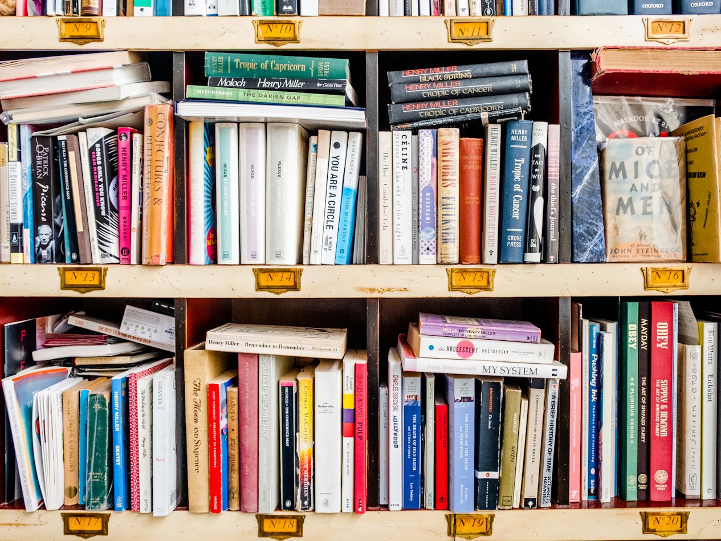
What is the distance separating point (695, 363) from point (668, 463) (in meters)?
0.23

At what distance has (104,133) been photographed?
1.00 m

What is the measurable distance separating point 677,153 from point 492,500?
2.92 feet

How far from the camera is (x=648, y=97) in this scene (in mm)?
1095

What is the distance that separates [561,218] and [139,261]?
96cm

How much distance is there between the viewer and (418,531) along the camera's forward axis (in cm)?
101

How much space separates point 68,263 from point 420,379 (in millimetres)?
844

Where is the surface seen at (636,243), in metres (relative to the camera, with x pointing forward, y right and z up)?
(1.01, 0.62, 0.06)

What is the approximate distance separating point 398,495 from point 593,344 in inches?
22.1

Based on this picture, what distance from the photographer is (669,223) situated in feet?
3.32

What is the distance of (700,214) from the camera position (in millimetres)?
994

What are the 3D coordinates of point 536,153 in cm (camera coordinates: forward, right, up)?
(98, 39, 26)

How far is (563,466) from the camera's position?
101 centimetres

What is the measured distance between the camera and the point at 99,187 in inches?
39.5

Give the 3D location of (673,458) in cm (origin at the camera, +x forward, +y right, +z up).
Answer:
(102, 71, -43)

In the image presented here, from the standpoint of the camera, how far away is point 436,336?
3.29 ft

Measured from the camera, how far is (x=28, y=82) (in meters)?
0.99

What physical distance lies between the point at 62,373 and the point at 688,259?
1522 millimetres
